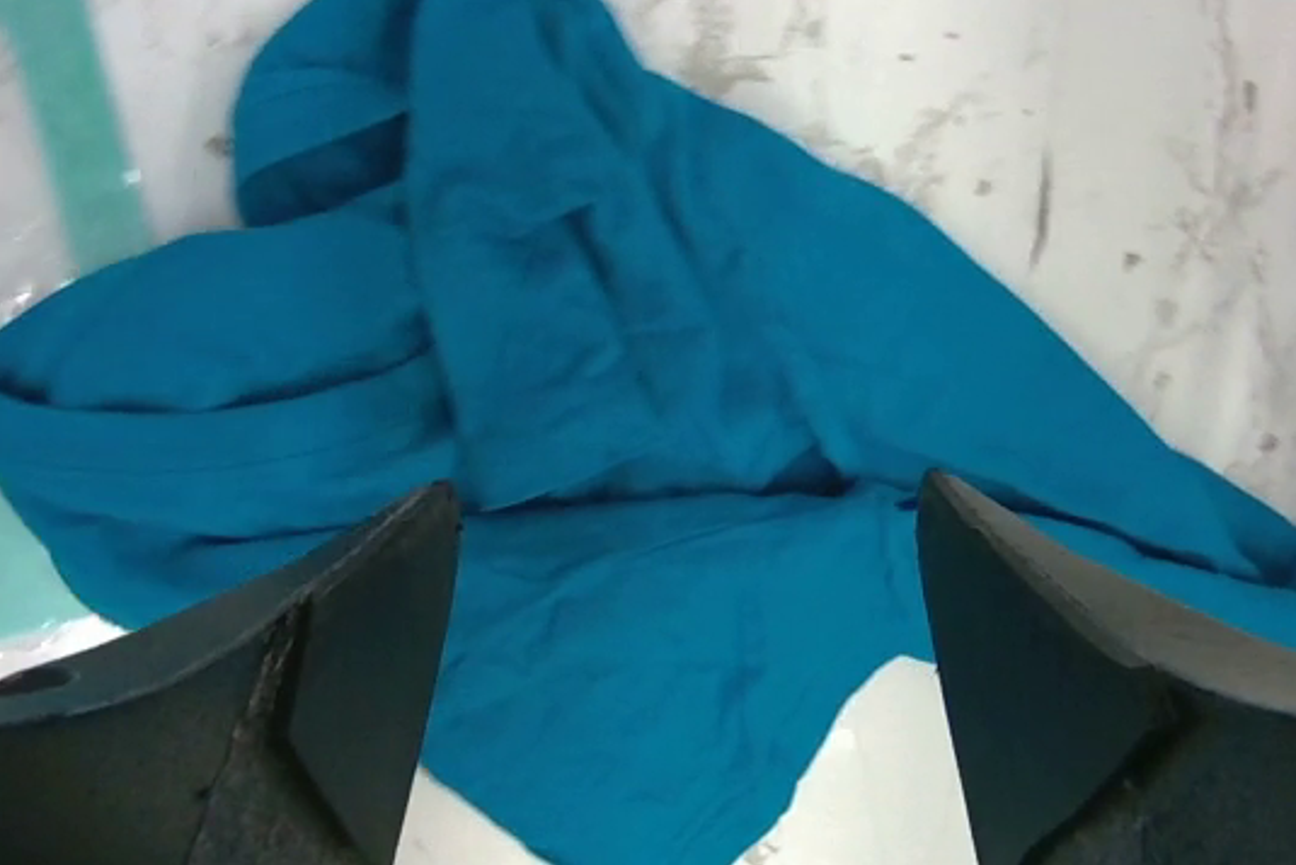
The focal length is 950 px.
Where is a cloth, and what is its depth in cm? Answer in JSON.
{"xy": [526, 272], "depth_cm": 28.3}
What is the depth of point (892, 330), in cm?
35.9
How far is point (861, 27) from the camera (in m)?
0.344
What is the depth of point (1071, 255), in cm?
39.3
